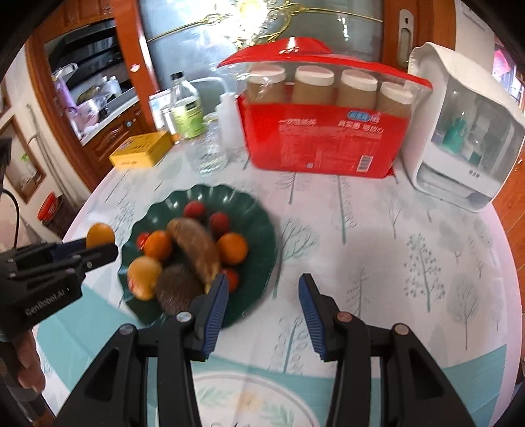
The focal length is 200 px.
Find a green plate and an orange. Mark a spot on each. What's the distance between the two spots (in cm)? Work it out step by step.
Green plate: pixel (250, 221), depth ~ 28.6 cm
Orange: pixel (232, 246), depth ~ 24.2 cm
Gap across the image ~ 3.7 cm
Depth gap = 28.6 - 24.2 = 4.4 cm
Distance = sqrt(gap across the image**2 + depth gap**2) = sqrt(3.7**2 + 4.4**2) = 5.7 cm
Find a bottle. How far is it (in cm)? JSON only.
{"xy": [186, 105], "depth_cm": 37.8}
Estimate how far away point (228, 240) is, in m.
0.24
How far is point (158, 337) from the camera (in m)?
0.07
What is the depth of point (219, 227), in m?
0.27
